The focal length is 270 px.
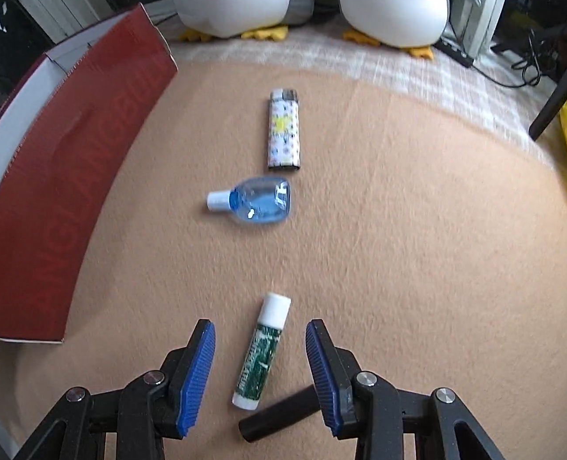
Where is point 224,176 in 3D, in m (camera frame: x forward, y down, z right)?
(0.198, -0.041, -0.043)

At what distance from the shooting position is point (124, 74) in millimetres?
185

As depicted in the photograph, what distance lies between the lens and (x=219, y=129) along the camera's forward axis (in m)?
0.216

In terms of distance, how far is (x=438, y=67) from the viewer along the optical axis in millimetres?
229

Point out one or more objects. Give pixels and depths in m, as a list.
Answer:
- green-and-white lip balm (262, 351): 0.140 m
- blue bottle (258, 204): 0.178 m
- patterned lighter (283, 129): 0.196 m
- black cylinder (280, 412): 0.128 m

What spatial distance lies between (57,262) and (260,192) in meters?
0.170

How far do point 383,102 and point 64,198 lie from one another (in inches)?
10.85

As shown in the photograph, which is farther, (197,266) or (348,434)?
(197,266)

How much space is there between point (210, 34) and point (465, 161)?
315mm

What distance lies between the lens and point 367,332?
0.151 meters

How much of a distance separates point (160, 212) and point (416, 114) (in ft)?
0.754

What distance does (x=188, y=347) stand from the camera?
0.290 feet

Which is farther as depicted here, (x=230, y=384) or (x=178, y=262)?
(x=178, y=262)

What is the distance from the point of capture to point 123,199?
0.668 feet

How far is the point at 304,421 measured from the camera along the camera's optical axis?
135 millimetres

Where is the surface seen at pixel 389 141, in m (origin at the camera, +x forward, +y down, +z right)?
(0.196, -0.071, 0.084)

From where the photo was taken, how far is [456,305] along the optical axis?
15.0 cm

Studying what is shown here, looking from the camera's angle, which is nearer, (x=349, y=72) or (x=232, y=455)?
(x=232, y=455)
